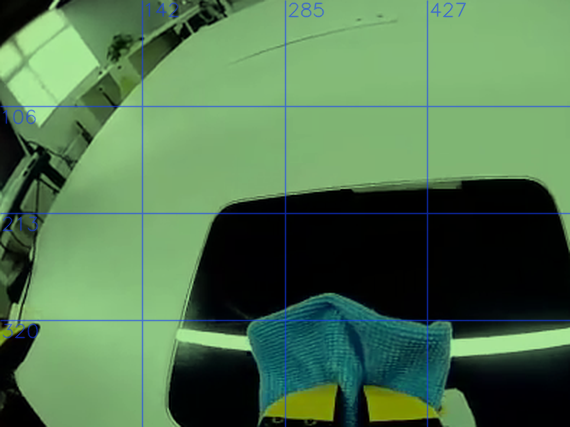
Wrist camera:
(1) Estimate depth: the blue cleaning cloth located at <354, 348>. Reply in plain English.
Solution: Its depth is about 106 millimetres.
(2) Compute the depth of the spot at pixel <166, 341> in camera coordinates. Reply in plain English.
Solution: Depth: 189 millimetres.
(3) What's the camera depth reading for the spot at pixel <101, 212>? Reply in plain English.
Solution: The camera is 363 millimetres from the spot at pixel <101, 212>.
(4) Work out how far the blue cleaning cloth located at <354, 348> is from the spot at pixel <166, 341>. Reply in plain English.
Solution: Best guess: 144 millimetres.
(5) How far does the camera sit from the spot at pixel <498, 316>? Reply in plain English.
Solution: I'd estimate 108 millimetres.
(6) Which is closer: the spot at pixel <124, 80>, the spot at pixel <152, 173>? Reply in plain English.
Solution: It's the spot at pixel <152, 173>.
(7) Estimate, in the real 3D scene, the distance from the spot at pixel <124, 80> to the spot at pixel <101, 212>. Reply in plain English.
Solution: Best guess: 4033 millimetres.
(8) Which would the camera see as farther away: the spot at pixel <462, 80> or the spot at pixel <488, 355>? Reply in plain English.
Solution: My answer is the spot at pixel <462, 80>.
